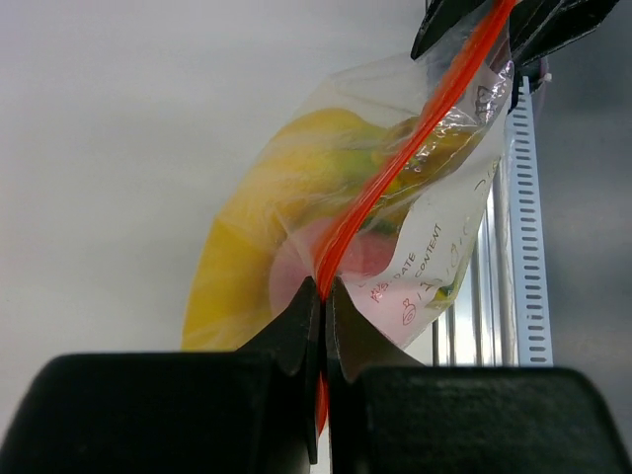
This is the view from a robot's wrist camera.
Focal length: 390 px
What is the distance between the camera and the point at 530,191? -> 453 millimeters
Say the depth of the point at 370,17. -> 476 millimeters
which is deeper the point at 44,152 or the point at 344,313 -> the point at 44,152
